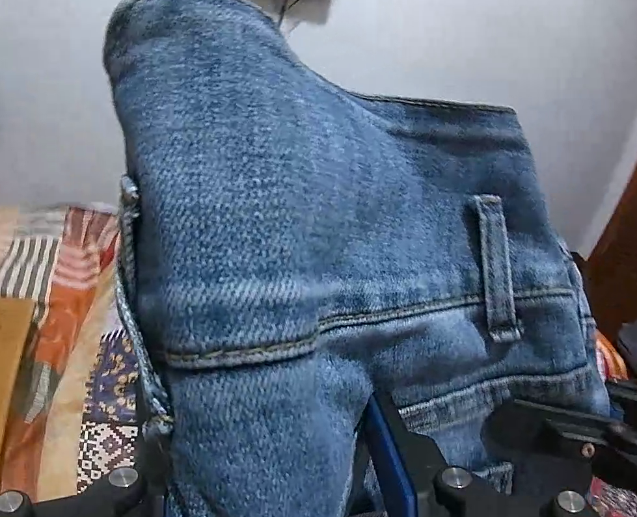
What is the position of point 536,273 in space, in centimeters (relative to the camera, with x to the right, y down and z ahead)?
(7.9, 0.4, 13.0)

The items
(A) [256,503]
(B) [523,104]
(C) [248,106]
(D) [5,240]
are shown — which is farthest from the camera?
(B) [523,104]

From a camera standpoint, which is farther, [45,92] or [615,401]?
[45,92]

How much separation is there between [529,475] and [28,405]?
1.810 ft

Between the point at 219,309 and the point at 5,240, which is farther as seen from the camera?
the point at 5,240

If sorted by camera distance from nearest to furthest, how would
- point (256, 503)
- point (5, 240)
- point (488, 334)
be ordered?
point (256, 503) → point (488, 334) → point (5, 240)

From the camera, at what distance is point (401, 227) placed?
11.2cm

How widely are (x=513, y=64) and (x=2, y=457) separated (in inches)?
72.83

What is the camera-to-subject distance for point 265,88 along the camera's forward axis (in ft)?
0.275

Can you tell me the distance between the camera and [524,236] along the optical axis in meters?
0.136

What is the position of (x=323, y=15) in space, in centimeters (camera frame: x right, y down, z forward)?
(2.9, -78.1, 111.2)

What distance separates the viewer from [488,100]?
1.426 metres

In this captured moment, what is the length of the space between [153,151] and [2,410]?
1.470 feet

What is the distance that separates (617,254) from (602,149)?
600mm

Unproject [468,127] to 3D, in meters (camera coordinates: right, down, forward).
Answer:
(0.054, -0.048, 0.132)

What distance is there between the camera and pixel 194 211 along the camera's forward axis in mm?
71

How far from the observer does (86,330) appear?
1.529ft

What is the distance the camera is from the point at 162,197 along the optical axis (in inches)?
2.79

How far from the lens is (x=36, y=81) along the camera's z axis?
94.9 centimetres

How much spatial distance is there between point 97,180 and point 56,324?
2.828ft

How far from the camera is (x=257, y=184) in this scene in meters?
0.077

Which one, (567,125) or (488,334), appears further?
(567,125)

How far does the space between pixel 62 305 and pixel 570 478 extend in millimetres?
682
